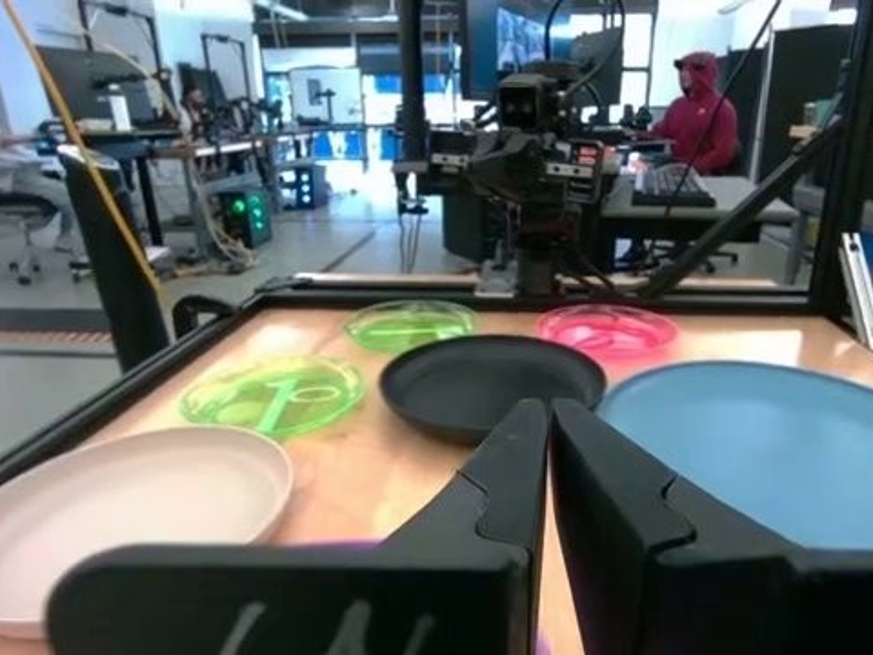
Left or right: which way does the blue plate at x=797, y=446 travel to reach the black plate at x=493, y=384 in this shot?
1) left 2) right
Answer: 1
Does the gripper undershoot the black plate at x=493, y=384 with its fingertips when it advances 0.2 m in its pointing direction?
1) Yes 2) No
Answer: 1
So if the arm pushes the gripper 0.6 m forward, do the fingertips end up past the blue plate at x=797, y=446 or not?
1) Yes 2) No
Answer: 1
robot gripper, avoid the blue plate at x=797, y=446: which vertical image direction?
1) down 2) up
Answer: 2
